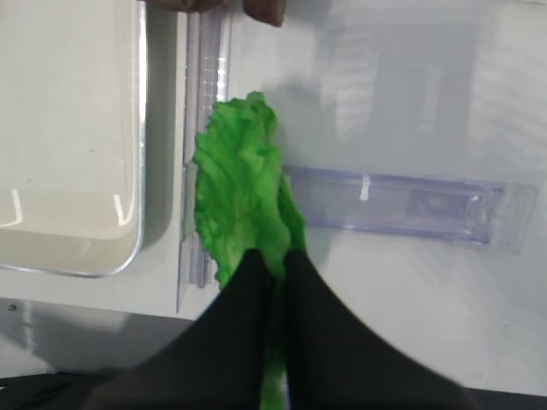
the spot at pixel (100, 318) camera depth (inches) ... 20.6
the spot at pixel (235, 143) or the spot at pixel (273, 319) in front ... spot at pixel (273, 319)
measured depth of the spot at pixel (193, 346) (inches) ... 2.8
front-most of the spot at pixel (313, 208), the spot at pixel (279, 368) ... spot at pixel (279, 368)
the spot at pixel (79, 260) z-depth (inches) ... 9.1
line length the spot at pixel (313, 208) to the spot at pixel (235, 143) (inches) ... 3.9
